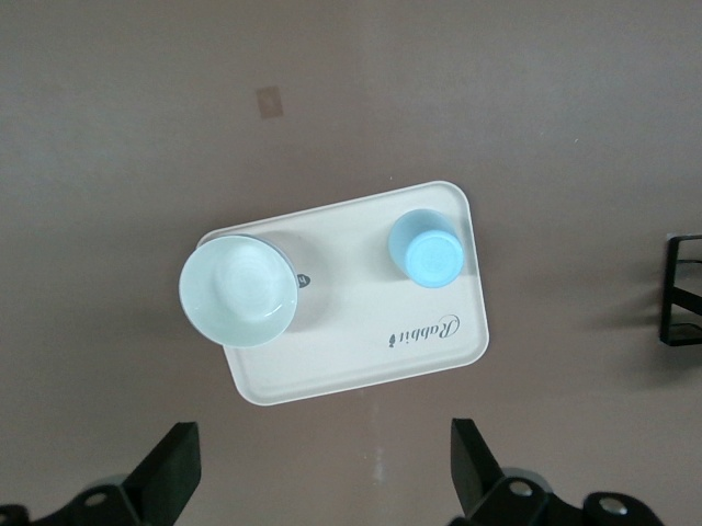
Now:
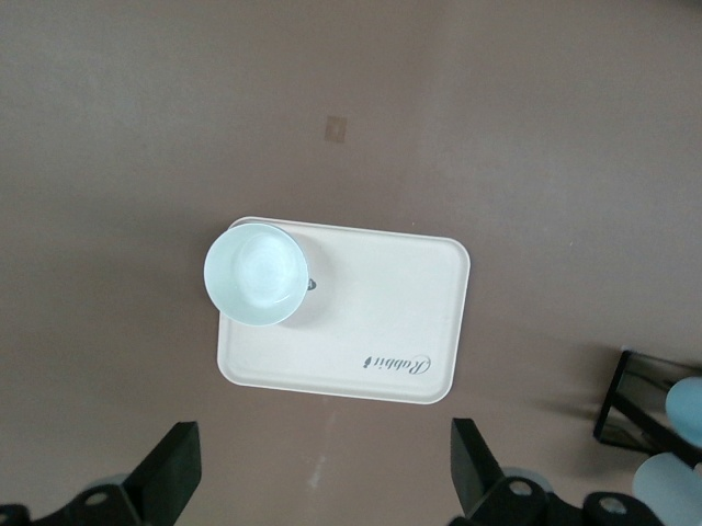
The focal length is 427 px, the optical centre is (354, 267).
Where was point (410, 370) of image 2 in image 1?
[440, 335]
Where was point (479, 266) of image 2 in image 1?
[479, 200]
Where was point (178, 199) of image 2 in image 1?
[133, 238]
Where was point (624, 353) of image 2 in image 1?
[672, 241]
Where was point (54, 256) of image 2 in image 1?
[35, 338]
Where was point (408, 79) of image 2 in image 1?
[330, 15]
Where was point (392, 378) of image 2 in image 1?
[423, 349]
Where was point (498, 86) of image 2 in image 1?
out of view
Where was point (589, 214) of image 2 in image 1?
[587, 98]
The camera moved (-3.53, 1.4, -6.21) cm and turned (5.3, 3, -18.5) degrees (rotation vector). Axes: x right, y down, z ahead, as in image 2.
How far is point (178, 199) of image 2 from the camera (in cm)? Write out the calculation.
Same point in image 1: (133, 238)
Lens distortion: small
Without the rotation = (133, 238) rotated by (-5.3, -3, 18.5) degrees = (121, 203)
Disparity in x = 121 − 178 = -57 px
Pixels from centre = 121 − 354 = -233 px
Depth = (focal length × move right − pixels from centre × move ahead) / disparity = (427 × (-3.53) − (-233) × (-6.21)) / (-57) = (-1507.31 − 1446.93) / (-57) = -2954.24 / (-57) = 51.8 cm
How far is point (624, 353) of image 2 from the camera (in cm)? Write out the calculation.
Same point in image 1: (672, 241)
Lens distortion: small
Without the rotation = (672, 241) rotated by (-5.3, -3, 18.5) degrees = (628, 376)
Disparity in y = 376 − 353 = 23 px
Pixels from centre = 376 − 267 = 109 px
Depth = (focal length × move down − pixels from centre × move ahead) / disparity = (427 × 1.4 − 109 × (-6.21)) / 23 = (597.8 − (-676.89)) / 23 = 1274.69 / 23 = 55.4 cm
